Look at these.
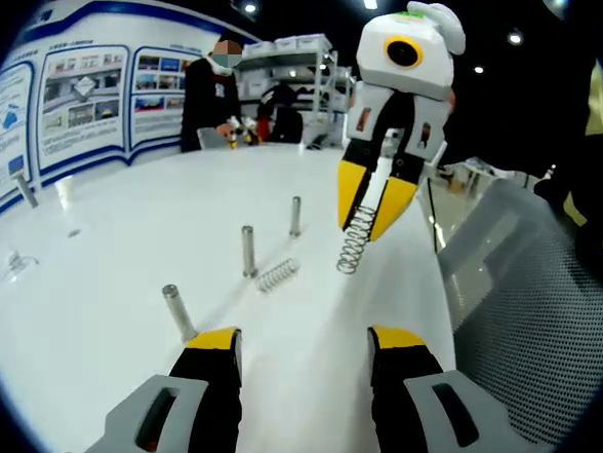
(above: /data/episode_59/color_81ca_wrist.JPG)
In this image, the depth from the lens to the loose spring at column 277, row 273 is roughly 23.1 cm.
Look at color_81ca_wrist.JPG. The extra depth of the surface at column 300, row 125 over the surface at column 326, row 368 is 204.0 cm.
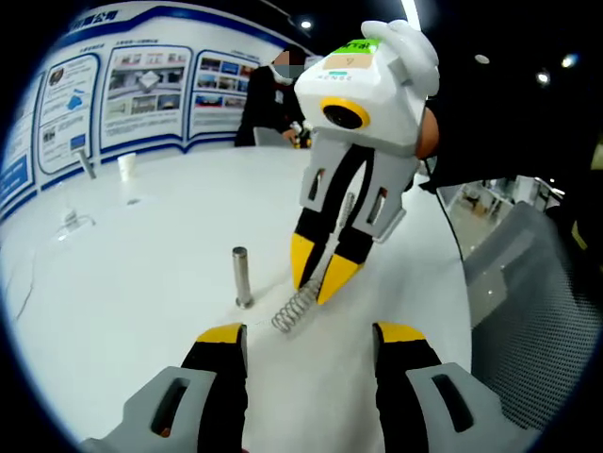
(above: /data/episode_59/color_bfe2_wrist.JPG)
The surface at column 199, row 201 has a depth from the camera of 34.5 cm.
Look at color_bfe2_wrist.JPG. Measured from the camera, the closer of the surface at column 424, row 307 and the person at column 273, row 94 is the surface at column 424, row 307.
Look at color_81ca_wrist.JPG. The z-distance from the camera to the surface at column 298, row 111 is 215.6 cm.
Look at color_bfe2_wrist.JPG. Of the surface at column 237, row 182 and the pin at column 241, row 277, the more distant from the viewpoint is the surface at column 237, row 182.
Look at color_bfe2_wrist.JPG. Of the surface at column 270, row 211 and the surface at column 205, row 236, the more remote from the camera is the surface at column 270, row 211.
